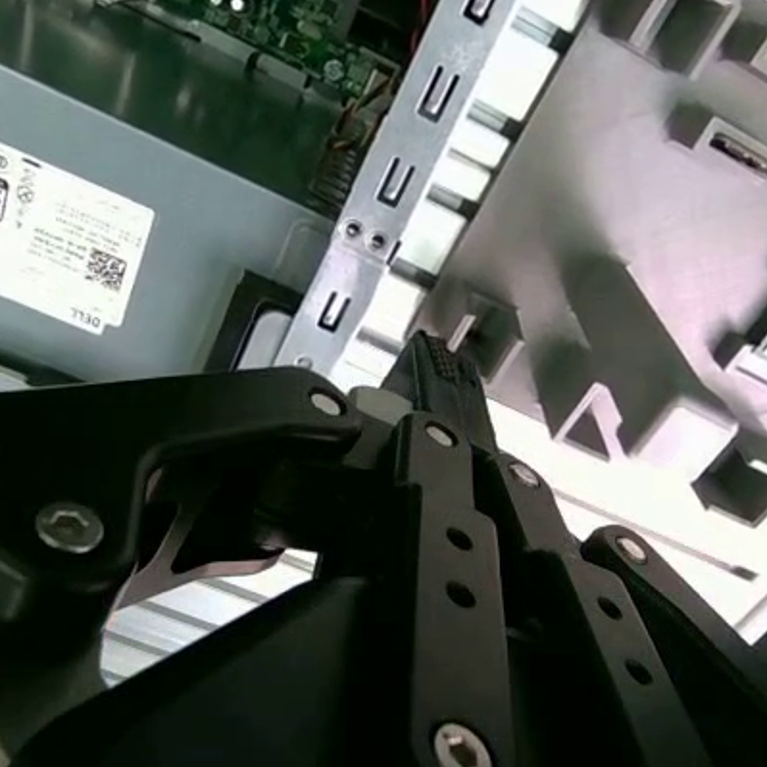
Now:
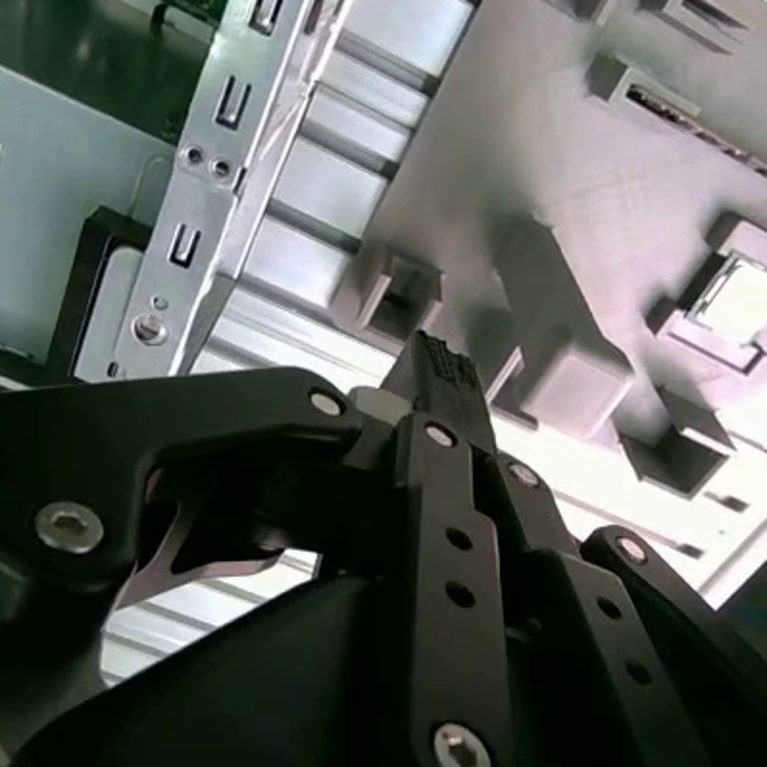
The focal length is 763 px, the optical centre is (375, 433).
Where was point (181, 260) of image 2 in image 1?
[328, 325]
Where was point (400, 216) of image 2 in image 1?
[478, 253]
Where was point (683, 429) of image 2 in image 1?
[751, 460]
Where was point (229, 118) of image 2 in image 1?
[390, 196]
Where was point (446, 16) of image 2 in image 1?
[534, 64]
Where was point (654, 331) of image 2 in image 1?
[722, 365]
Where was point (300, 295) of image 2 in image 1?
[375, 328]
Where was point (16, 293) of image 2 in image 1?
[155, 349]
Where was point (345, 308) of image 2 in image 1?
hidden
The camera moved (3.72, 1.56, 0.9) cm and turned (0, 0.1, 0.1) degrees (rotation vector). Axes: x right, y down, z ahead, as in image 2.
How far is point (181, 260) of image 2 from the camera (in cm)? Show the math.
Match in image 1: (328, 325)
Lens distortion: small
Corrected for the turn = (328, 325) rotated by (0, -0.1, -0.1) degrees = (326, 325)
Shift in x = 326 - 181 = 145 px
Pixels from centre = 326 - 375 = -49 px
Depth = (focal length * move right - pixels from centre * move ahead) / shift = (763 * 3.72 - (-49) * 0.9) / 145 = (2838.36 - (-44.1)) / 145 = 2882.46 / 145 = 19.9 cm
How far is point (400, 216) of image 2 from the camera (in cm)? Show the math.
Match in image 1: (478, 253)
Lens distortion: small
Corrected for the turn = (478, 253) rotated by (0, -0.1, -0.1) degrees = (476, 253)
Shift in x = 476 - 400 = 76 px
Pixels from centre = 476 - 375 = 101 px
Depth = (focal length * move right - pixels from centre * move ahead) / shift = (763 * 3.72 - 101 * 0.9) / 76 = (2838.36 - 90.9) / 76 = 2747.46 / 76 = 36.2 cm
